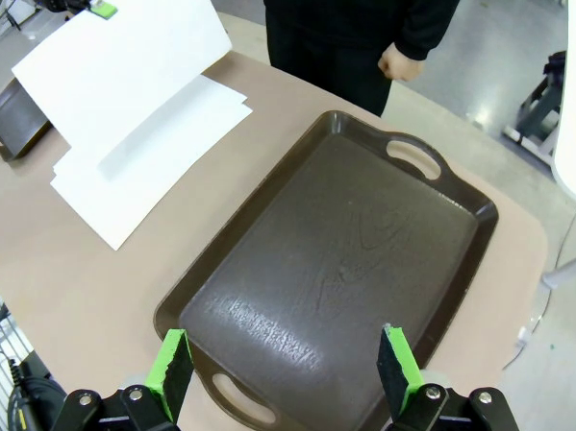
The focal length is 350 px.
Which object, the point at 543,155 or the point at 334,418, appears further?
the point at 543,155

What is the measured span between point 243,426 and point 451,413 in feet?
1.009

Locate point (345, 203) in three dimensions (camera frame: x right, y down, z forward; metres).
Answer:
(0.066, -0.014, 0.398)

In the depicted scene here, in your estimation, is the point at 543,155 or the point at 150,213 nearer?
the point at 150,213

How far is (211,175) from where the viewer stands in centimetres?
43.1

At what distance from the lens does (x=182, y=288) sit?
0.356m

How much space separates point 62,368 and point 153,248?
0.195 metres

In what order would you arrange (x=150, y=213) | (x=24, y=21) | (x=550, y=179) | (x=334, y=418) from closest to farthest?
(x=334, y=418) < (x=150, y=213) < (x=550, y=179) < (x=24, y=21)

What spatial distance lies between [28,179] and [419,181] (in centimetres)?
58.6

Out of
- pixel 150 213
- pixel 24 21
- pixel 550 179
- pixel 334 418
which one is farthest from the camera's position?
pixel 24 21

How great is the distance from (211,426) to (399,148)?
39.5 centimetres

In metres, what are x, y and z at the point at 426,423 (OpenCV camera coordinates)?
(0.036, 0.053, 0.074)

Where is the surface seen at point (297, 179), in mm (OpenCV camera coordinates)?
(12, -44, 415)

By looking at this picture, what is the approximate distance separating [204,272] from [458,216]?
30.4 cm

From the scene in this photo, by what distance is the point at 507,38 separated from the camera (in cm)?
161.8

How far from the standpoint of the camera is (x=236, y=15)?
5.405ft

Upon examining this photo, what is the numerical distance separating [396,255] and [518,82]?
1724mm

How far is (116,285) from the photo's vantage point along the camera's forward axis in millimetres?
378

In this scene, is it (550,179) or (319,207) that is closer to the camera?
(319,207)

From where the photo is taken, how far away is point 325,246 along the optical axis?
1.243 feet

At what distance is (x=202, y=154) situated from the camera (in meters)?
0.447

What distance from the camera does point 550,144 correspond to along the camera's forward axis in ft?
3.951

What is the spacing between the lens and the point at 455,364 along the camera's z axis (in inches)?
13.00
